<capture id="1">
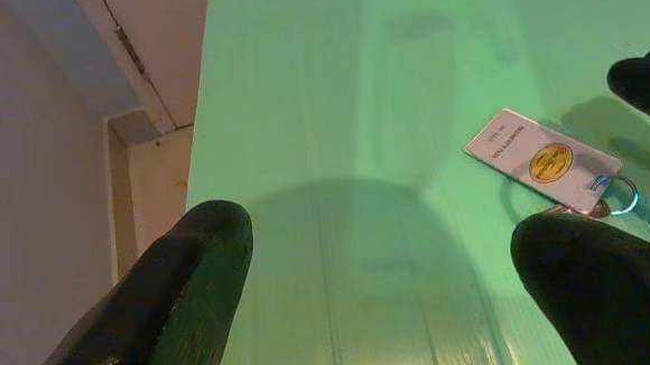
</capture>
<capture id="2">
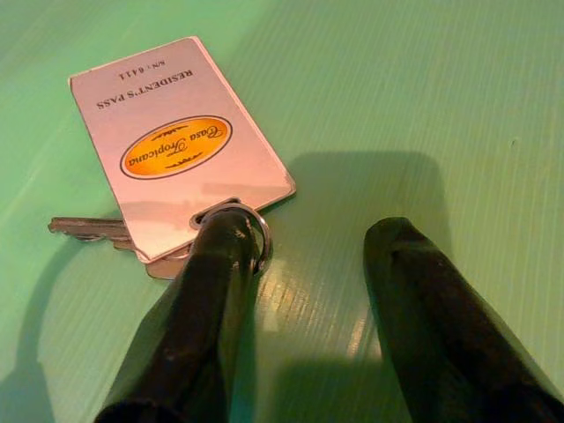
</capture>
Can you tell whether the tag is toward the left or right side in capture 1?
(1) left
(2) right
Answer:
2
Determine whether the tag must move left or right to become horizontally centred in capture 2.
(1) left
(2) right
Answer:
2
